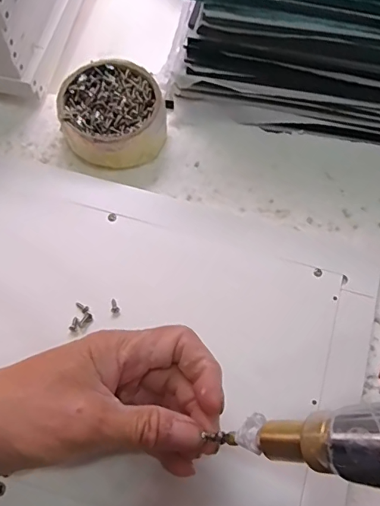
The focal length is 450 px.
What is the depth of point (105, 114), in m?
0.354
